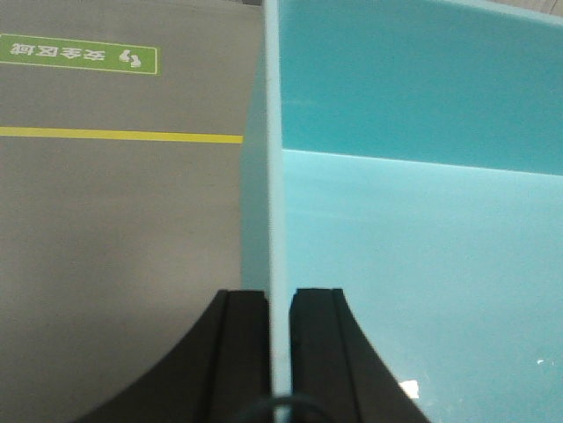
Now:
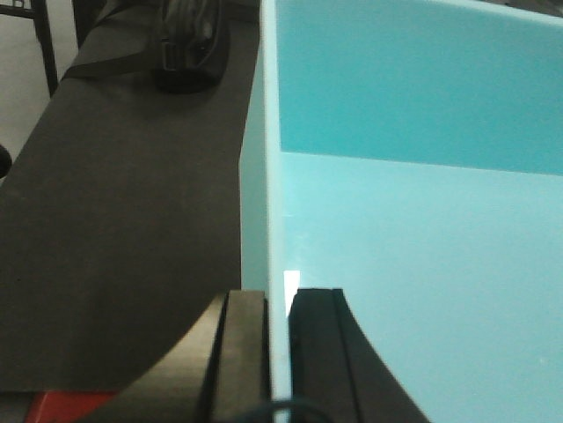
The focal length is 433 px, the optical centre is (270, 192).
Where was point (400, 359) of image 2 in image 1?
[391, 315]
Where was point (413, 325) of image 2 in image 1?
[404, 285]
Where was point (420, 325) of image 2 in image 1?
[410, 286]
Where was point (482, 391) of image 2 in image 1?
[468, 347]
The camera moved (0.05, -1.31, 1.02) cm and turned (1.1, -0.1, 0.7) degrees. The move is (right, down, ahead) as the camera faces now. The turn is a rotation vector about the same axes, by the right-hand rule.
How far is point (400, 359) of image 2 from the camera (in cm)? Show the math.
Same point in image 1: (391, 315)
Lens distortion: small
Without the rotation = (391, 315) rotated by (-1.1, 0.1, -0.7) degrees = (394, 323)
Shift in y = 323 - 359 = -36 px
Pixels from centre = 323 - 192 = 131 px
Depth = (focal length * move down - pixels from centre * move ahead) / shift = (433 * (-1.31) - 131 * 1.02) / (-36) = (-567.23 - 133.62) / (-36) = -700.85 / (-36) = 19.5 cm
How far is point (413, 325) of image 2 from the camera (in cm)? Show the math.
Same point in image 1: (404, 285)
Lens distortion: small
Without the rotation = (404, 285) rotated by (-1.1, 0.1, -0.7) degrees = (407, 292)
Shift in y = 292 - 325 = -33 px
Pixels from centre = 292 - 192 = 100 px
Depth = (focal length * move down - pixels from centre * move ahead) / shift = (433 * (-1.31) - 100 * 1.02) / (-33) = (-567.23 - 102) / (-33) = -669.23 / (-33) = 20.3 cm
